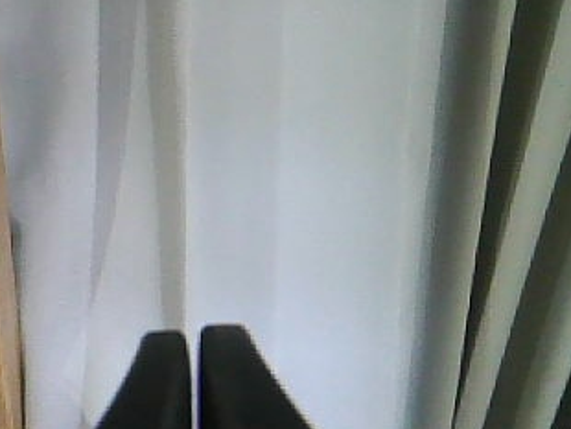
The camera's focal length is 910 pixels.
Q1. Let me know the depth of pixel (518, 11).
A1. ~94.2 cm

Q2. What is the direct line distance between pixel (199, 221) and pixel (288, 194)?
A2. ~9.5 cm

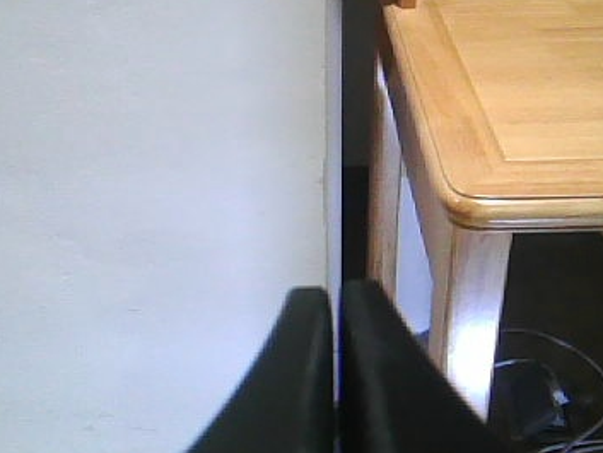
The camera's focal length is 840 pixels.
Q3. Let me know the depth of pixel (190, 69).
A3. ~74.4 cm

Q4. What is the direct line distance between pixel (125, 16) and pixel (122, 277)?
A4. ~28.6 cm

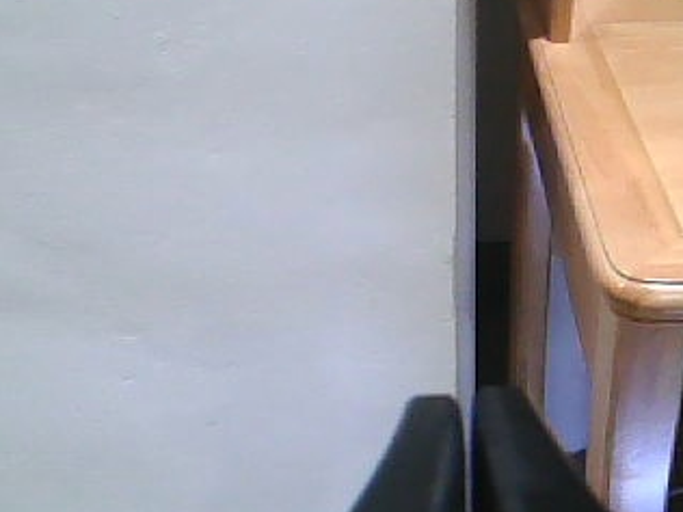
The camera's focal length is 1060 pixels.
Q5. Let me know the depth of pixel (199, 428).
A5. ~91.2 cm

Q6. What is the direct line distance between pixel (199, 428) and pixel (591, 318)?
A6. ~45.6 cm

